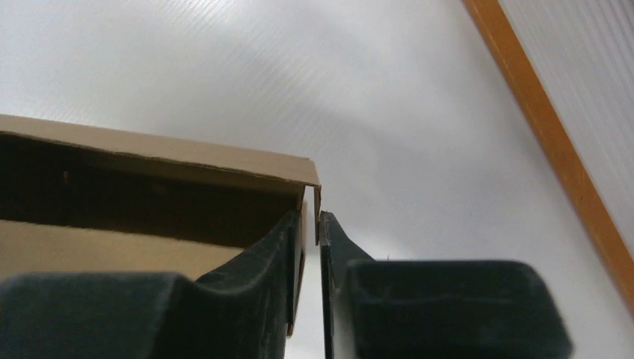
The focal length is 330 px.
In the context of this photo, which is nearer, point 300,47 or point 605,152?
point 300,47

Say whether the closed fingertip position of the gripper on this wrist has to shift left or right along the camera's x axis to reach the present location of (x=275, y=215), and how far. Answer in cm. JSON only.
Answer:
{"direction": "left", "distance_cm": 2.7}

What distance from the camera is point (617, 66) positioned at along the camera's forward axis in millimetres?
287

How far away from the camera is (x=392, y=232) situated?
0.275m

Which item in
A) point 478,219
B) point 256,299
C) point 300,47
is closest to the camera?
point 256,299

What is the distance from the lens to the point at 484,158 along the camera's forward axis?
28.0 centimetres

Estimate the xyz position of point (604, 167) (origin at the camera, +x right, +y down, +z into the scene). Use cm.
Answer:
(25.7, -0.9, 29.2)

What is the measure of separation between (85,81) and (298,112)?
159mm

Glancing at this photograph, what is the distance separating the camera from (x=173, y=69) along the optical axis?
0.245 meters

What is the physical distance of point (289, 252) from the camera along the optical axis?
0.111 m

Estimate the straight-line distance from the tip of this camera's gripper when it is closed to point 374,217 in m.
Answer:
0.133

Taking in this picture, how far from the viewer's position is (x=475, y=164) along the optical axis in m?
0.279

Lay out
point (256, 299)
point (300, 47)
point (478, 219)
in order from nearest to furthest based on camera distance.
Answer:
point (256, 299)
point (300, 47)
point (478, 219)

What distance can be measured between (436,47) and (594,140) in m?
0.169

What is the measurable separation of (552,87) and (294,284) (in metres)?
0.288

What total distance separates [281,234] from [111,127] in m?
0.205

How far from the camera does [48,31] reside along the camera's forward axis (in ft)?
0.763

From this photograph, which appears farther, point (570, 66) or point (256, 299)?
point (570, 66)

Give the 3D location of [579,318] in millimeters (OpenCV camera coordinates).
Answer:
(243, 133, 304)

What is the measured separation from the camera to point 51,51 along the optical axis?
23.4 centimetres

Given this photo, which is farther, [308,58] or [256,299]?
[308,58]

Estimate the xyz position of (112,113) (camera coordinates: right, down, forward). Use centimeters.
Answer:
(-15.8, -4.9, 24.1)

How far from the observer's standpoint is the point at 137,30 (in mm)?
240

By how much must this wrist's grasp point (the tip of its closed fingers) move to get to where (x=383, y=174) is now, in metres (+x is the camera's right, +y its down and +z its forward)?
(0.056, -0.021, 0.121)

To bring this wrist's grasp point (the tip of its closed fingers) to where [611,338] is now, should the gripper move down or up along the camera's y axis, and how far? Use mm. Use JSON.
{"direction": "down", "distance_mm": 136}

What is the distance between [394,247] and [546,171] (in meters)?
0.155

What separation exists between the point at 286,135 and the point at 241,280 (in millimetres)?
195
